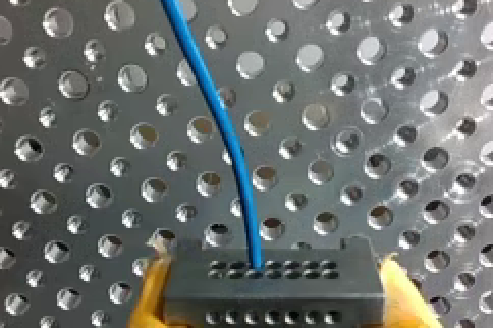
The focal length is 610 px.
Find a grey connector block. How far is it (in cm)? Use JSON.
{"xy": [304, 302], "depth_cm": 11.4}
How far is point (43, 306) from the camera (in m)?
0.237
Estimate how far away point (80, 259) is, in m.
0.230
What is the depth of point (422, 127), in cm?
21.2
